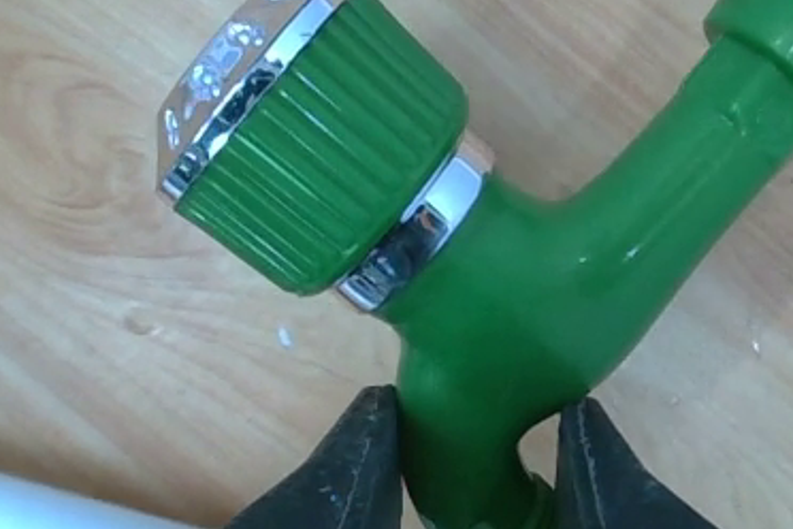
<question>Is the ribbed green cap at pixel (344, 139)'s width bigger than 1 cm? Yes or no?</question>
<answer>Yes.</answer>
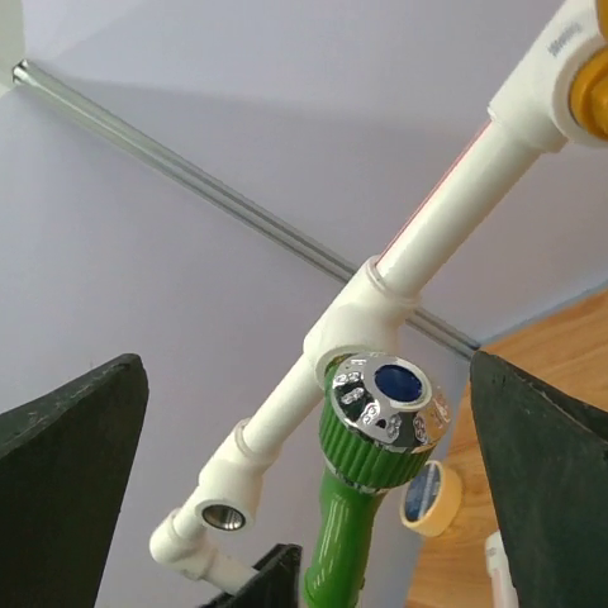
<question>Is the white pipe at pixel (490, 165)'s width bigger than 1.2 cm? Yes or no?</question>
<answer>Yes.</answer>
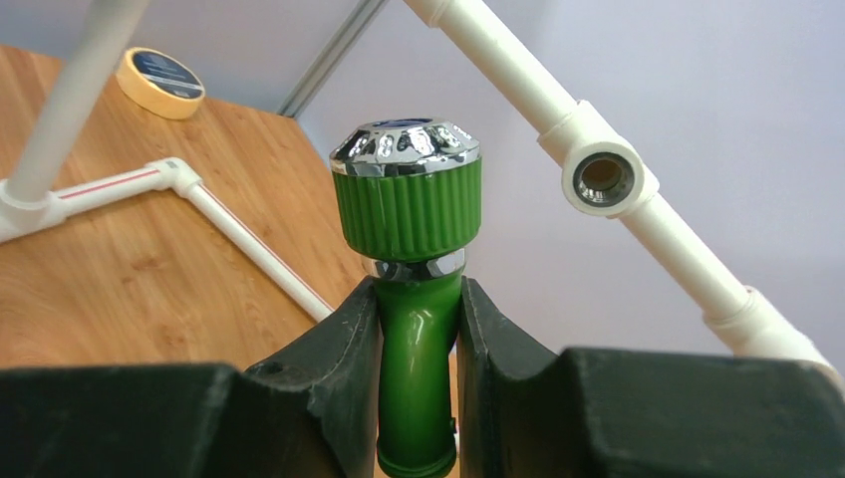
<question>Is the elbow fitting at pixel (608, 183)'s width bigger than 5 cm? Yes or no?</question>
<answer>No.</answer>
